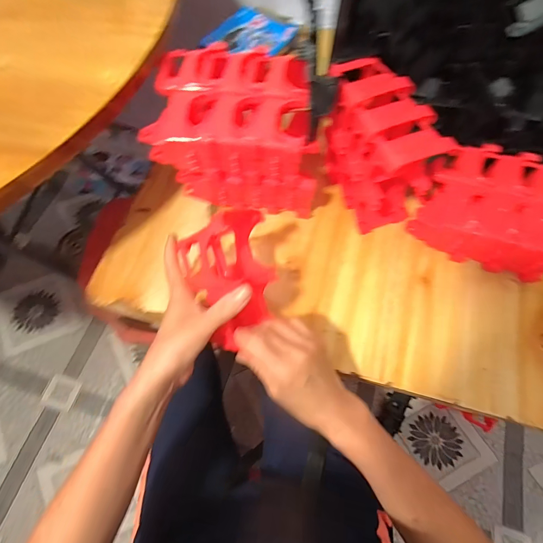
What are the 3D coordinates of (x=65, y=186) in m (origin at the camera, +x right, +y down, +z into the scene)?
(-0.749, -0.310, 1.164)

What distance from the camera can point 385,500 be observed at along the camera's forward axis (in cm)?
30.9

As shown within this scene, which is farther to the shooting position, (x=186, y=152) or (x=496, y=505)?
(x=496, y=505)

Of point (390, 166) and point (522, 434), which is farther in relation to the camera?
point (522, 434)

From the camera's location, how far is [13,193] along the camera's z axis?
1.002 feet

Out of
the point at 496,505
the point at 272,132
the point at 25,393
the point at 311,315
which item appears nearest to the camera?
the point at 272,132

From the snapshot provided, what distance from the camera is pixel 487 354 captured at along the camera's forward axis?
409mm

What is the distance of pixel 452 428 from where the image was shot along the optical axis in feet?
2.818

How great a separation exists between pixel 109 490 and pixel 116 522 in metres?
0.046

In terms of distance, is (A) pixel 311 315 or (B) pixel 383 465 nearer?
(B) pixel 383 465

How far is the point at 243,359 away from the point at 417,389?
0.721 feet

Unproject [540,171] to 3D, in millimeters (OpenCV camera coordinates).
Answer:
(355, -132, 422)

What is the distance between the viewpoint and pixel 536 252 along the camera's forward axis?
1.262 feet

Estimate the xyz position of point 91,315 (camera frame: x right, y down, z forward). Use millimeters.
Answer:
(-542, 133, 962)

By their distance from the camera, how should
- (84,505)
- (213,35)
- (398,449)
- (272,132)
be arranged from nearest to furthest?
(84,505)
(398,449)
(272,132)
(213,35)

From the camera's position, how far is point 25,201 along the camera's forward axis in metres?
0.996

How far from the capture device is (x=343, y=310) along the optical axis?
16.92 inches

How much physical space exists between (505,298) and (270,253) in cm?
32.9

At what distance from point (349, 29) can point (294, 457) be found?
1.988ft

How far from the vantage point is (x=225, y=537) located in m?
0.373

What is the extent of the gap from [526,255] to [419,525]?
1.059ft

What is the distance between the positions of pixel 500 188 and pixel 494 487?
2.659 feet

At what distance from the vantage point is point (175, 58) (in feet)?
1.298
